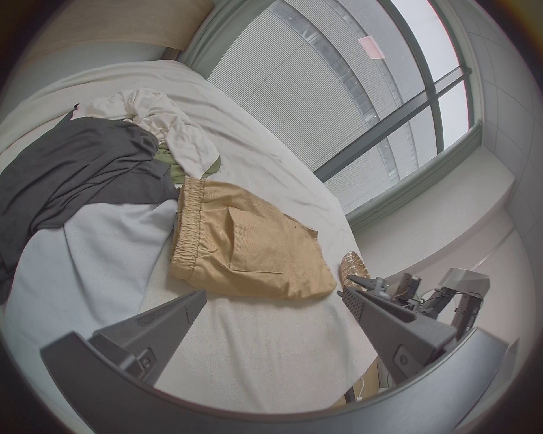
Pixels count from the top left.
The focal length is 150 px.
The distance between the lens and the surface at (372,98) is 90.6 centimeters.
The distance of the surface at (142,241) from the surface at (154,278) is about 5.2 centimeters.
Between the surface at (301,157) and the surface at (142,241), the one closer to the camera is the surface at (142,241).
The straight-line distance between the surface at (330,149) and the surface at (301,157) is 29.9 centimeters.
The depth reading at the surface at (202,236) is 19.3 centimeters.
